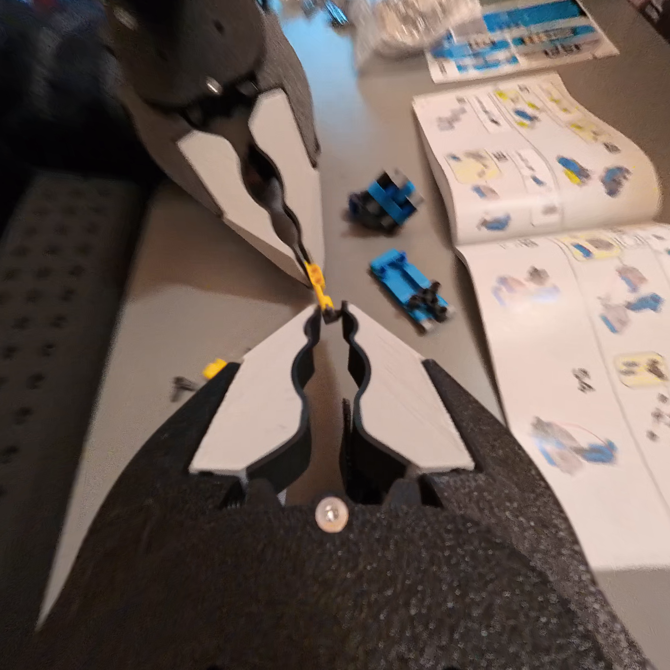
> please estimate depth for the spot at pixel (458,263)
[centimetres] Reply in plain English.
The estimated depth of the spot at pixel (458,263) from the camera is 19.7 centimetres.
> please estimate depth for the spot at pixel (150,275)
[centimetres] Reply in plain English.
The estimated depth of the spot at pixel (150,275) from the camera is 22.9 centimetres.
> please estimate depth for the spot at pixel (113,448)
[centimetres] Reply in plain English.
The estimated depth of the spot at pixel (113,448) from the camera is 17.5 centimetres.
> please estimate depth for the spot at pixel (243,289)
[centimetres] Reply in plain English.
The estimated depth of the spot at pixel (243,289) from the camera is 21.2 centimetres.
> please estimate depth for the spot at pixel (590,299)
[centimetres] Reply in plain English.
The estimated depth of the spot at pixel (590,299) from the camera is 16.3 centimetres.
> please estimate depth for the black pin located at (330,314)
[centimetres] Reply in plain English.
The estimated depth of the black pin located at (330,314) from the camera is 15.3 centimetres.
